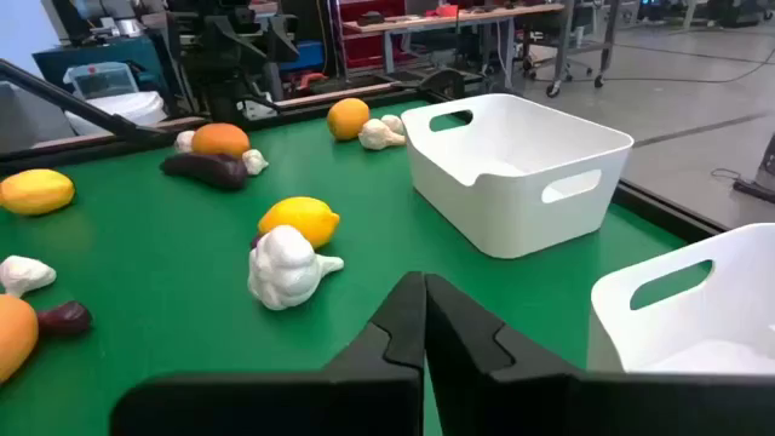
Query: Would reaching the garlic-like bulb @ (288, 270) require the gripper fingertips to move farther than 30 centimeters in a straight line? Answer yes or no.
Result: no
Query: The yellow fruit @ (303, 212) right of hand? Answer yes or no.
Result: no
